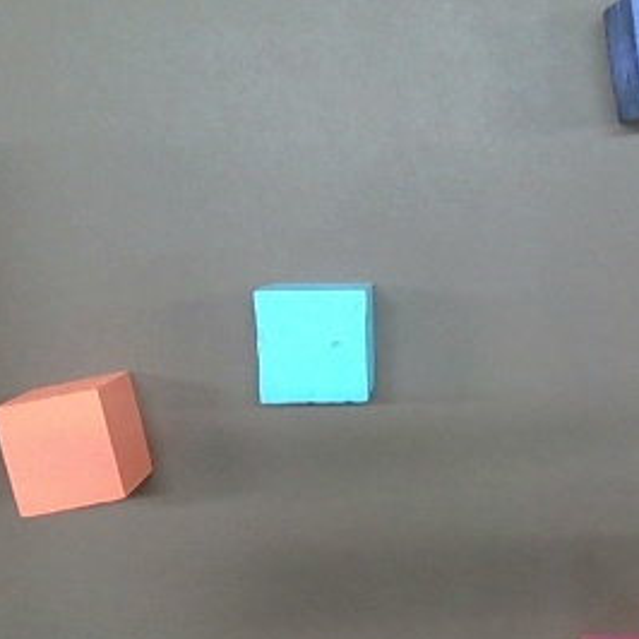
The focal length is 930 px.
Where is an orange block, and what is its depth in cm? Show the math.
Location: (73, 438)
Opposite edges: (4, 461), (143, 430)
Size in pixels = sqrt((143 - 4)^2 + (461 - 430)^2) = 142 px
True size ≈ 7.7 cm
Depth = focal length * true size / size in pixels = 930 * 7.7 / 142 = 50.4 cm
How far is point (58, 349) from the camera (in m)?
0.548
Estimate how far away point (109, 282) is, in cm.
53.9
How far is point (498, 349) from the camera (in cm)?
54.7
